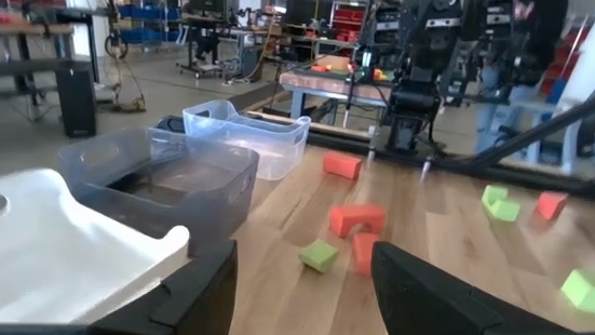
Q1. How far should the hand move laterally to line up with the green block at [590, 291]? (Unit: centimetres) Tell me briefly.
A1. Should be 30.0 centimetres to the right.

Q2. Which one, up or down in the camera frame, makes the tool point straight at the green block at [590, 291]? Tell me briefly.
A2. The answer is down.

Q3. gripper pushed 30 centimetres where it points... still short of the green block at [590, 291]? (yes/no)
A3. No

